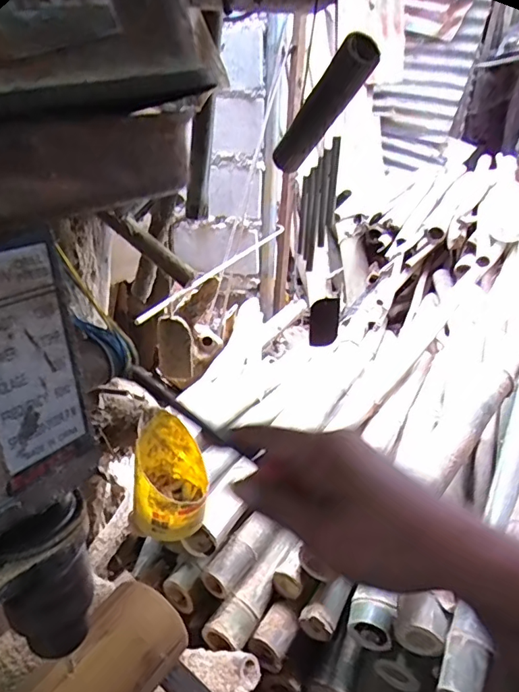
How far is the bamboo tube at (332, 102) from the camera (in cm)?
54.2
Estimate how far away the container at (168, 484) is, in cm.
62.5
